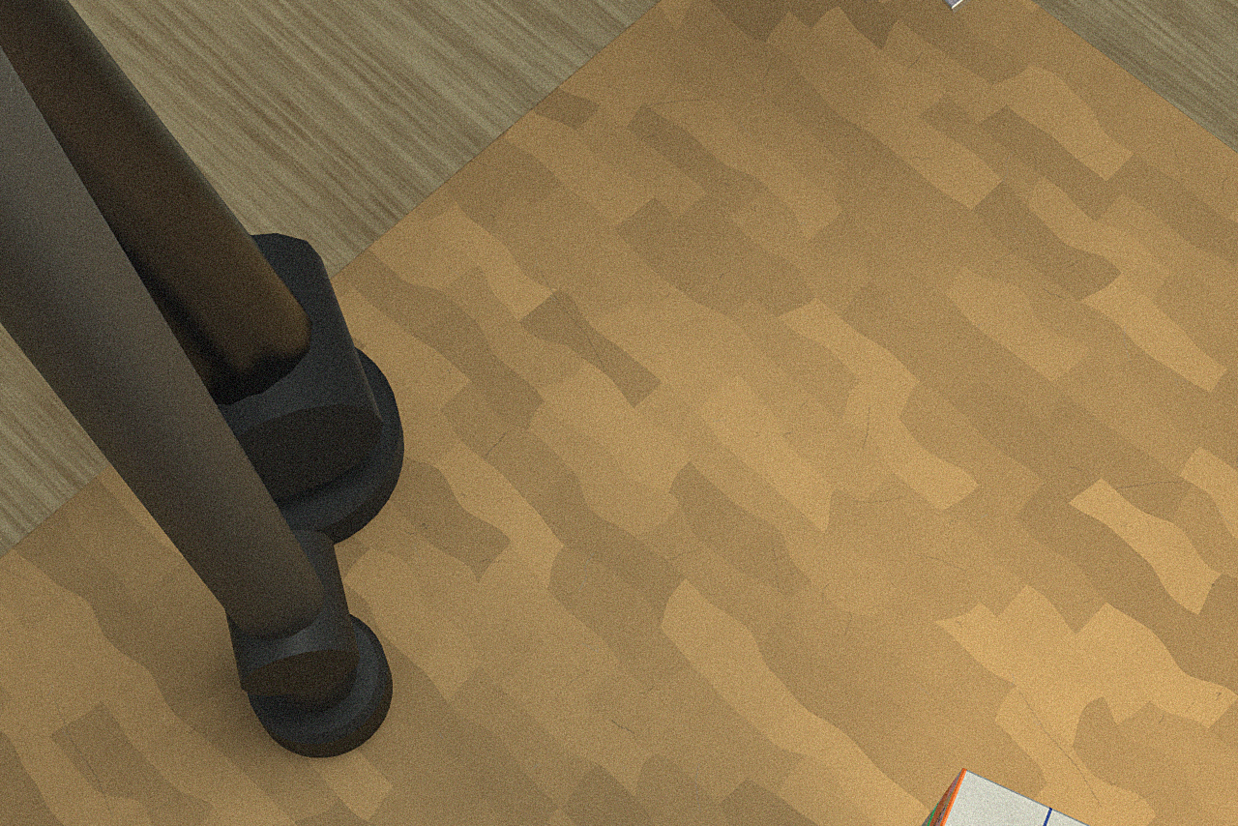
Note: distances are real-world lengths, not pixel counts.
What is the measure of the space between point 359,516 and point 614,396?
153 millimetres

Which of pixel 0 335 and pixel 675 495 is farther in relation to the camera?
pixel 0 335

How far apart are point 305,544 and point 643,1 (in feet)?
4.037

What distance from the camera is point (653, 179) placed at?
1075mm

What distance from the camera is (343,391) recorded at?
87.1cm

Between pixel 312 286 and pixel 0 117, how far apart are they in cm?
44.7

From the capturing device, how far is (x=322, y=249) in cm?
182.5

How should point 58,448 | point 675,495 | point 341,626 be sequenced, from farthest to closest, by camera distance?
point 58,448, point 675,495, point 341,626

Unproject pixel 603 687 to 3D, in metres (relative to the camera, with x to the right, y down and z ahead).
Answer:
(-0.008, 0.138, 0.952)

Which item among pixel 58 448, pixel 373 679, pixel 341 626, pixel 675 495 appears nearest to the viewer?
pixel 341 626

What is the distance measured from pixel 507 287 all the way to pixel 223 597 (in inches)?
13.29

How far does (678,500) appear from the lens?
39.15 inches

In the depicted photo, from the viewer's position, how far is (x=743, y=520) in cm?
99.0

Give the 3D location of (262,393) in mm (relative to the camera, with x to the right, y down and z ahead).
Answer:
(-161, -9, 856)

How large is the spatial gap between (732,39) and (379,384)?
31.0 centimetres

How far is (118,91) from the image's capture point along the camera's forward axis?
0.672 metres

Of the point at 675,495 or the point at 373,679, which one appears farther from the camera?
the point at 675,495

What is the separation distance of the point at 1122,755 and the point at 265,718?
0.421m

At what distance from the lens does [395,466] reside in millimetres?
978

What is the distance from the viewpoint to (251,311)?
2.651 feet

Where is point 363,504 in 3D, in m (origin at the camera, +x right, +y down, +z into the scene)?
(-0.130, 0.046, 0.960)

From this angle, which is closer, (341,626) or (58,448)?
(341,626)

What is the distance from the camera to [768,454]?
3.300 feet
